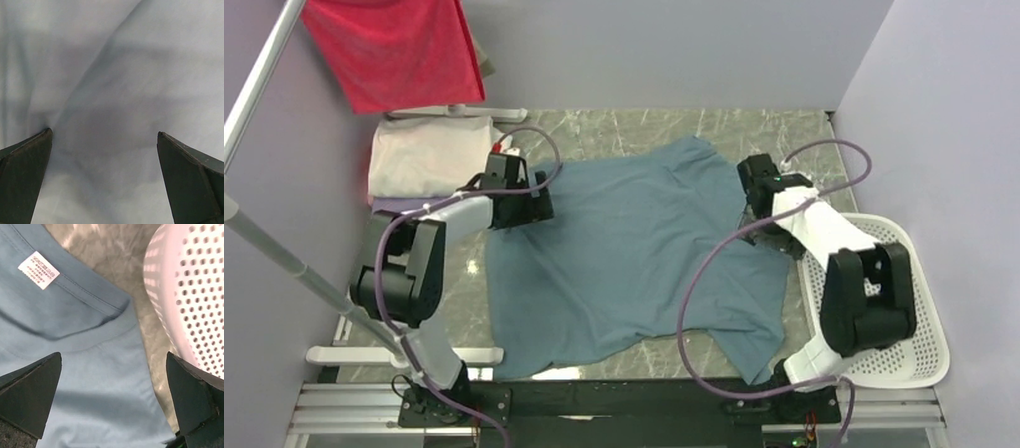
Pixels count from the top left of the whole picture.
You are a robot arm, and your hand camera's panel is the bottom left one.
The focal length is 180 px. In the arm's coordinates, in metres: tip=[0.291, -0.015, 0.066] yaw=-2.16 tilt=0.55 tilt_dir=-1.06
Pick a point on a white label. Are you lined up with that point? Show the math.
White label: at (39, 270)
Going straight down, the gripper lands at: (101, 333)
Offset right in the picture ≈ -0.053 m
Offset up in the picture ≈ 0.067 m
Picture right, in the arm's axes = (cos(yaw), sin(yaw)) = (cos(-2.16), sin(-2.16)) = (-0.556, -0.831)
Picture up, in the arm's axes = (-sin(yaw), cos(yaw)) = (0.831, -0.556)
Move = offset right × picture right + offset up × picture up = -0.053 × (-0.556, -0.831) + 0.067 × (0.831, -0.556) = (0.085, 0.007) m
New position = tip + move = (0.291, -0.015) + (0.085, 0.007) = (0.376, -0.008) m
Distance to move = √(0.085² + 0.007²) = 0.085 m
Lined up (within 0.02 m)? 0.085 ≥ 0.02, so no
